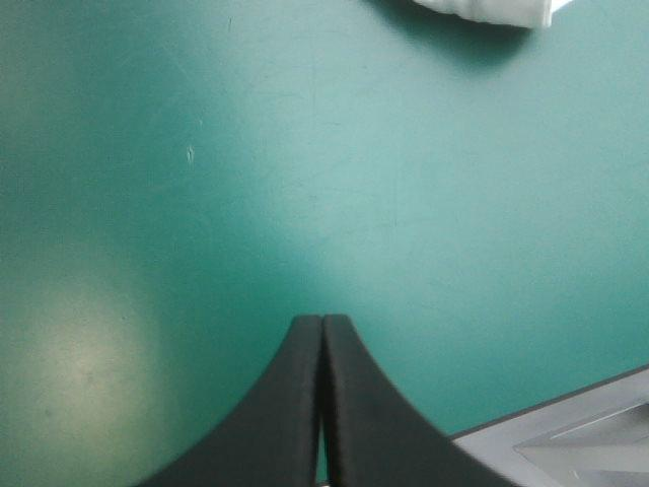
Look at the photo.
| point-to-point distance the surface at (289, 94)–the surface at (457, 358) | 152 millimetres. |
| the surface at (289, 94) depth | 250 millimetres. |
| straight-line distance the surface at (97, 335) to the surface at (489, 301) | 185 millimetres. |
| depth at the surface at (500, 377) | 240 millimetres. |
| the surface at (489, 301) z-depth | 243 millimetres. |
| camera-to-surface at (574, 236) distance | 248 millimetres. |
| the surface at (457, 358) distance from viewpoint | 240 millimetres. |
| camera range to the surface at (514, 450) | 238 millimetres. |
